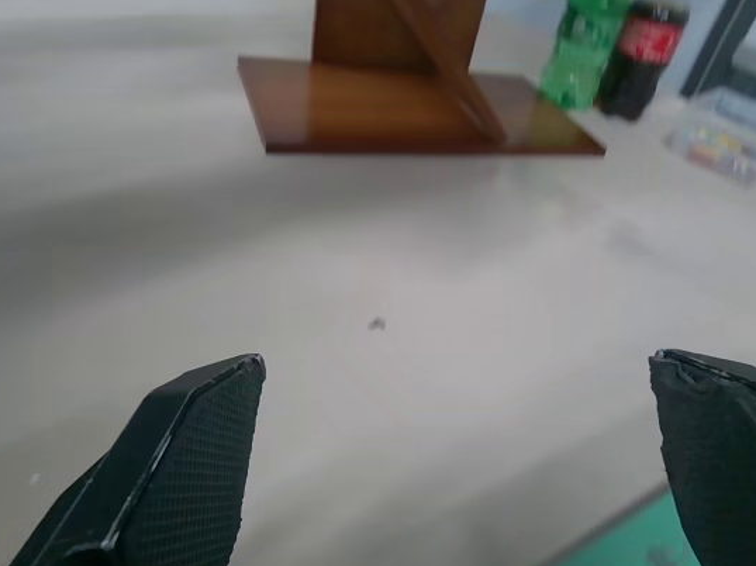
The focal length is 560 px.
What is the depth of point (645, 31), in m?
0.514
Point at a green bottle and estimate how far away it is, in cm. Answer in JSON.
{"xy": [591, 21], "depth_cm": 49.7}
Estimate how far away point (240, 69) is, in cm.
48.4
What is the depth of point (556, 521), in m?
0.212
